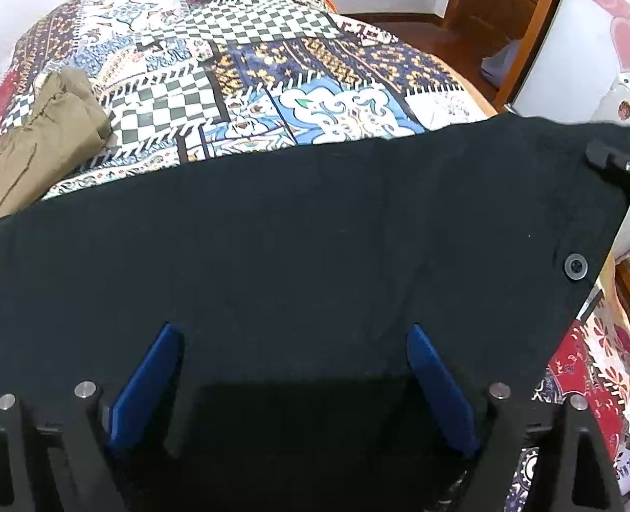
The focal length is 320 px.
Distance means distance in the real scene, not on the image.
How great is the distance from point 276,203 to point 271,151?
38mm

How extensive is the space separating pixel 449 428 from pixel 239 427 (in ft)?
0.248

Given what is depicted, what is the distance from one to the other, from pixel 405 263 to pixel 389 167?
0.226 feet

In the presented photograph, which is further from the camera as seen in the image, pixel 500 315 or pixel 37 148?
pixel 37 148

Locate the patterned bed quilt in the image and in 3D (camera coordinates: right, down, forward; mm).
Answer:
(271,64), at (-41, -190, 269)

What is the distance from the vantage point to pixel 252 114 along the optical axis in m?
0.237

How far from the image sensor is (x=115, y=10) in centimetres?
35.6

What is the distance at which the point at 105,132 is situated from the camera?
19.2cm

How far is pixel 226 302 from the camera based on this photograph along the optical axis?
0.423 feet

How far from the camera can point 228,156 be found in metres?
0.165

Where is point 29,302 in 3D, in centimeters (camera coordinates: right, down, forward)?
(-14.5, 2.7, 10.9)

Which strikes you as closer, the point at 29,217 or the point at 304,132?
the point at 29,217

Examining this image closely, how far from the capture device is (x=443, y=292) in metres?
0.140

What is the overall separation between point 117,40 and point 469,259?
42.7 cm

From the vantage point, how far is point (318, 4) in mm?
440

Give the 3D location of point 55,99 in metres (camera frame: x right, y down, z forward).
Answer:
(-0.258, -0.155, 0.203)

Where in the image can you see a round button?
[576,265]

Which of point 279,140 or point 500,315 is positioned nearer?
point 500,315

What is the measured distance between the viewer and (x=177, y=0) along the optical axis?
38.6cm
